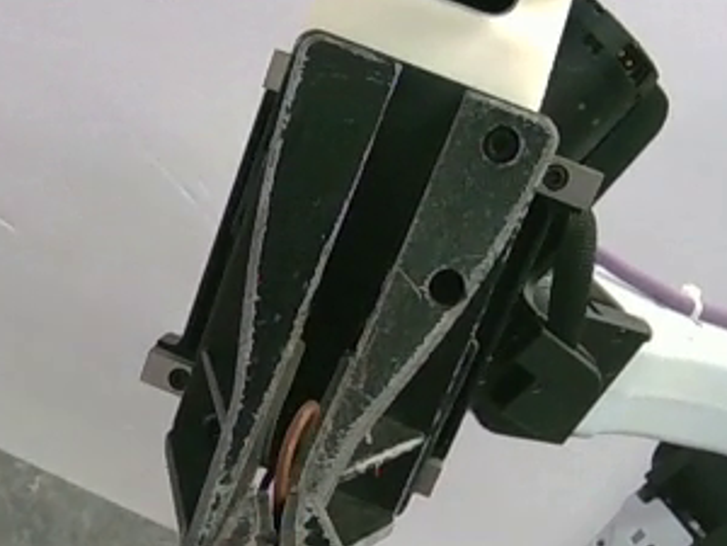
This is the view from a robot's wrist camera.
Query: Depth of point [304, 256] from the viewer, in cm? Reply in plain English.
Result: From where the picture was taken, point [304, 256] is about 19.3 cm away.
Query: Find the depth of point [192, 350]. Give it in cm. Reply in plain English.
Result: Point [192, 350] has a depth from the camera of 24.0 cm.
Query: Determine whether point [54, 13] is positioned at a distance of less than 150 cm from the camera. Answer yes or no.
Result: Yes.
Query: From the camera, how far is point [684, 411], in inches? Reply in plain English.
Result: Point [684, 411] has a depth from the camera of 16.4 in.
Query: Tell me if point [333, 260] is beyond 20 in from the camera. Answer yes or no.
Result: No.
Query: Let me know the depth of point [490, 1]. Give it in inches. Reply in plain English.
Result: Point [490, 1] appears at a camera distance of 8.7 in.
